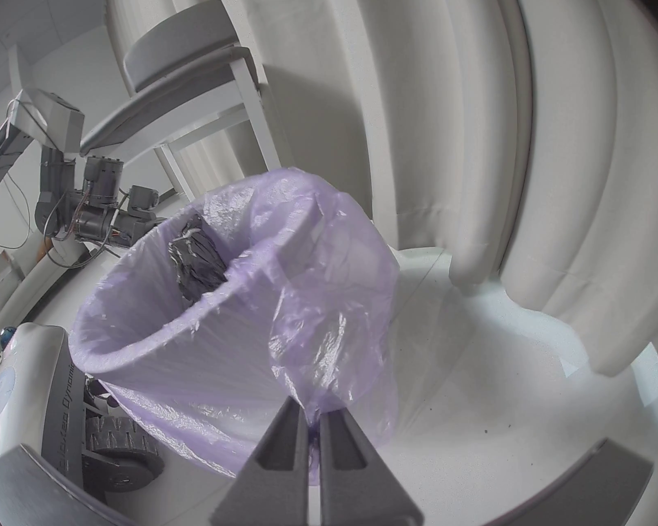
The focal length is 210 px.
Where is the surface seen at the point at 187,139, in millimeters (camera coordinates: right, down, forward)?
(-439, -405, 536)

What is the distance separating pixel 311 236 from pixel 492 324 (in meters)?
0.325

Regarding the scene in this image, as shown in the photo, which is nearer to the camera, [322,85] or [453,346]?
[453,346]

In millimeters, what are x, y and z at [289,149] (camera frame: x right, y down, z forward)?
(-81, -248, 429)

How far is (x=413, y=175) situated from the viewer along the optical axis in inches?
12.39

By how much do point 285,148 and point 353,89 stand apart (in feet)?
0.595

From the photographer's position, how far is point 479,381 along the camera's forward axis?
217 millimetres

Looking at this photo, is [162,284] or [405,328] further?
[405,328]

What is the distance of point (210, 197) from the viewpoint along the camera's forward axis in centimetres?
23.0

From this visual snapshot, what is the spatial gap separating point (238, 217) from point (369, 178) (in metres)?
0.322

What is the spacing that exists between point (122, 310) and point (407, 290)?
396 mm

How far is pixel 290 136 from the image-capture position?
16.26 inches

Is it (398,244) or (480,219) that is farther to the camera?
(398,244)

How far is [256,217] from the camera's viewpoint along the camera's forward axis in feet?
0.651

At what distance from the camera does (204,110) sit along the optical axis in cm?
28.0

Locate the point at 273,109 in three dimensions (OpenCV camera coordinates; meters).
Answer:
(-0.107, -0.319, 0.376)

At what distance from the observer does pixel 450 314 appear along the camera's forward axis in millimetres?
305

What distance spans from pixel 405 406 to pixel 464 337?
133 mm

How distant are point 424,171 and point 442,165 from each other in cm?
3.1

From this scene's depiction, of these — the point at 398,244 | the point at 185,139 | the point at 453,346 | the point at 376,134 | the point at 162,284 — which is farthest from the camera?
the point at 185,139

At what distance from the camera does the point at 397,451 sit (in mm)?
183

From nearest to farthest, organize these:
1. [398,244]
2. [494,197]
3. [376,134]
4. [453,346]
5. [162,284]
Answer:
[162,284]
[494,197]
[453,346]
[376,134]
[398,244]

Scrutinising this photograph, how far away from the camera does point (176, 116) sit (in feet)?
0.868
